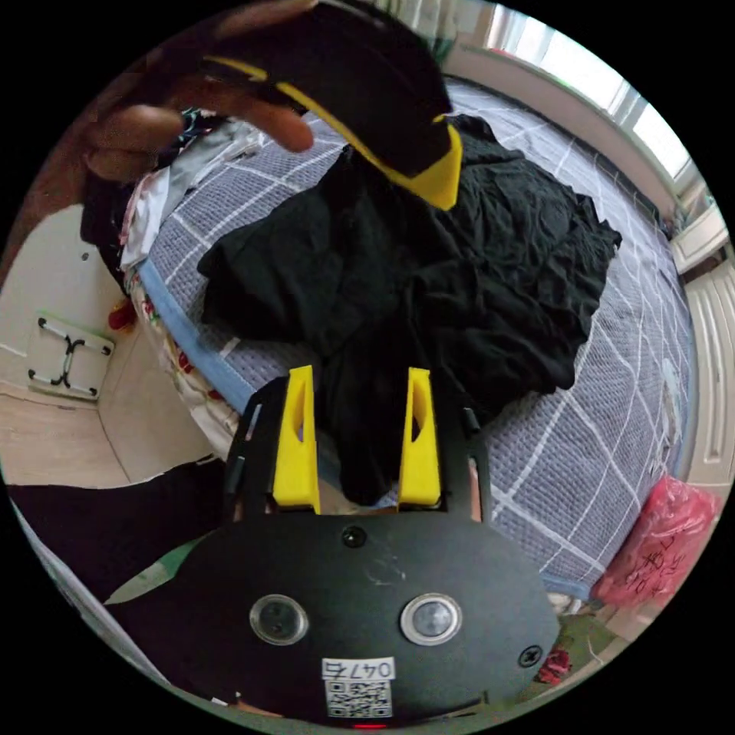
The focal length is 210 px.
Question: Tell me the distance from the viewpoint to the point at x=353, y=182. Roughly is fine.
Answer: 21 cm.

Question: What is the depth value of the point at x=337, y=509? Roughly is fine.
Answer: 19 cm.

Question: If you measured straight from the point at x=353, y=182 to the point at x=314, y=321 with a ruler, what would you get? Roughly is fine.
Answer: 19 cm.

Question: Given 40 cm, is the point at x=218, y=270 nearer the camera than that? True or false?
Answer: True.

